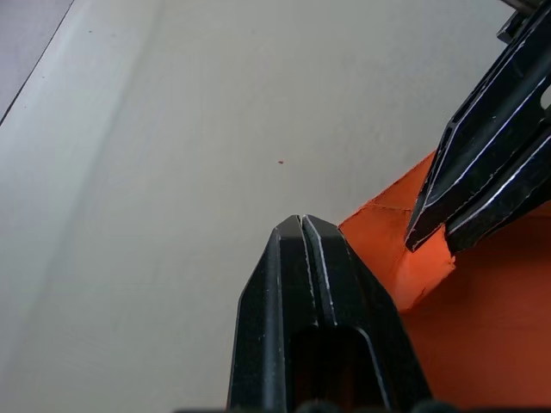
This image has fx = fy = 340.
measured depth of pixel [267, 293] (cm):
6.4
measured depth of pixel [335, 208] (cm):
12.2
measured depth of pixel [151, 348] (cm):
10.5
measured depth of pixel [78, 286] (cm):
11.7
